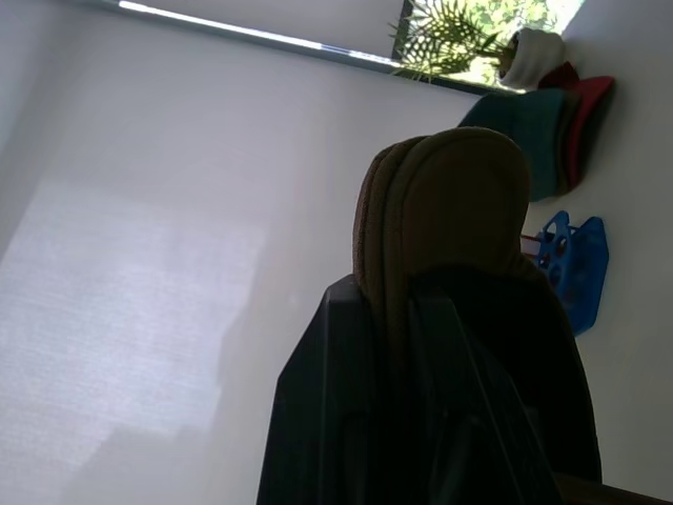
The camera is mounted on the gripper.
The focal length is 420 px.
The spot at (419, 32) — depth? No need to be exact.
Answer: The distance from the camera to the spot at (419, 32) is 739 millimeters.
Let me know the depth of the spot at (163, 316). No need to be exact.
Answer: The spot at (163, 316) appears at a camera distance of 767 millimeters.
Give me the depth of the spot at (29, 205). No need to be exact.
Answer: The distance from the camera to the spot at (29, 205) is 799 millimeters.
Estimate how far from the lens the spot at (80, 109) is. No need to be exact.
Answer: The range from the camera to the spot at (80, 109) is 848 millimeters.
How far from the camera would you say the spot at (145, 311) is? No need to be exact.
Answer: The distance from the camera to the spot at (145, 311) is 766 millimeters.
